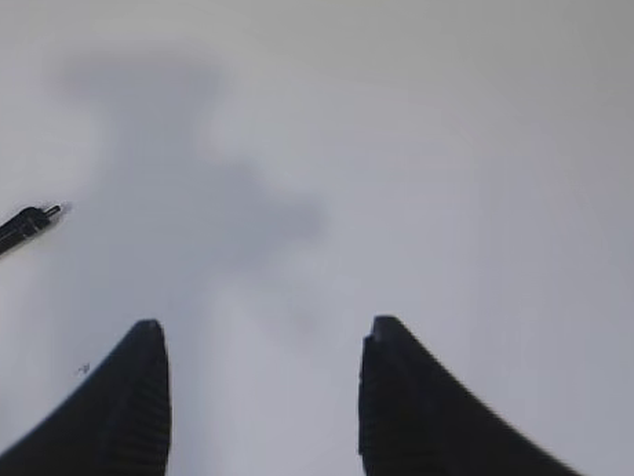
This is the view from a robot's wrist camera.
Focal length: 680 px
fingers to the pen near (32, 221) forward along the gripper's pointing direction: 26.6 centimeters
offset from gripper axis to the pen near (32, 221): 13.2 centimeters left; 10.7 centimeters down
